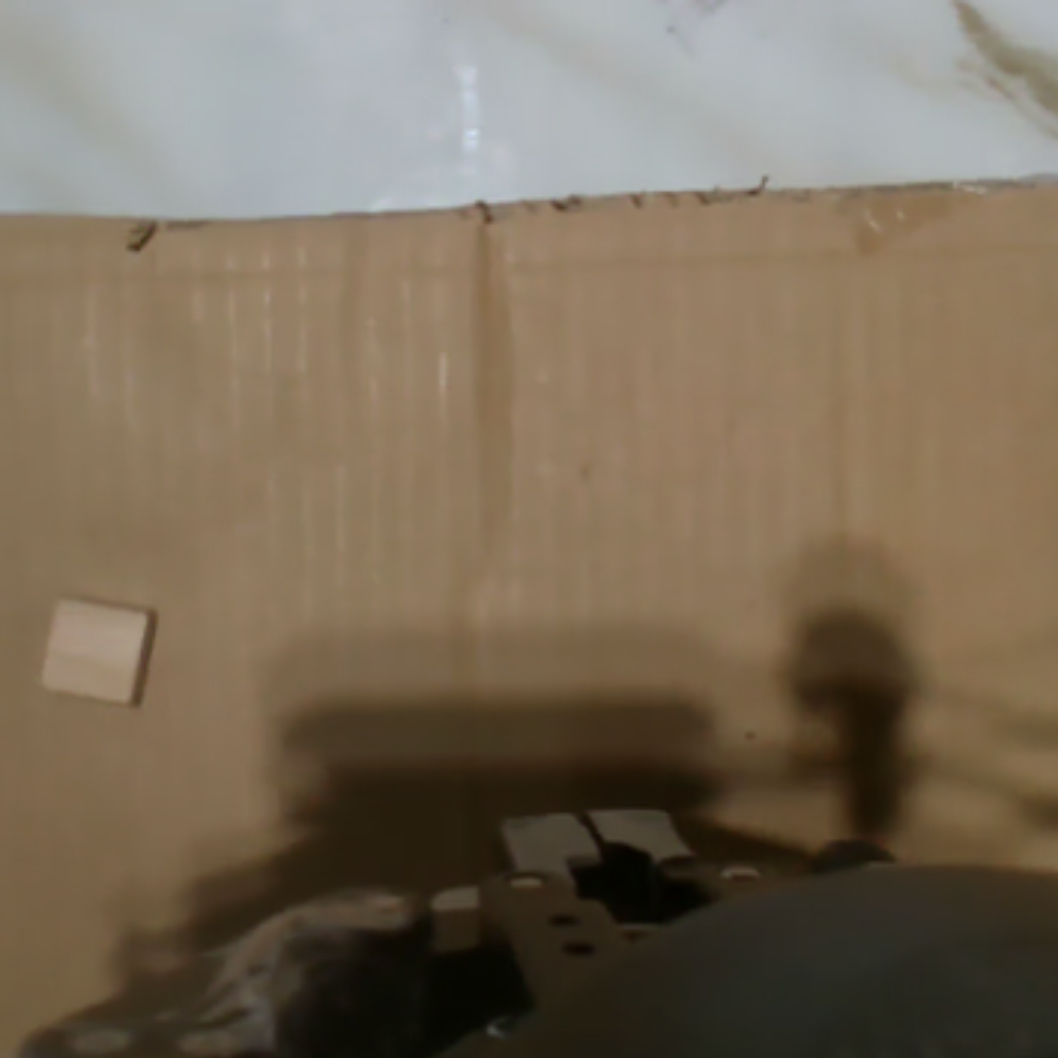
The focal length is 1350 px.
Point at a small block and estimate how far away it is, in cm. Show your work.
Pixel: (103, 632)
Edge pixels: (87, 698), (105, 604)
Apparent span = sqrt((105 - 87)**2 + (698 - 604)**2) = 96 px
True span ~ 2.2 cm
Distance from the camera = focal length * true span / apparent span = 1350 * 2.2 / 96 = 30.9 cm
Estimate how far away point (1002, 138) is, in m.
0.307
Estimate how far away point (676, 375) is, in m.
0.307
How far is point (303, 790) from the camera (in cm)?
30.8
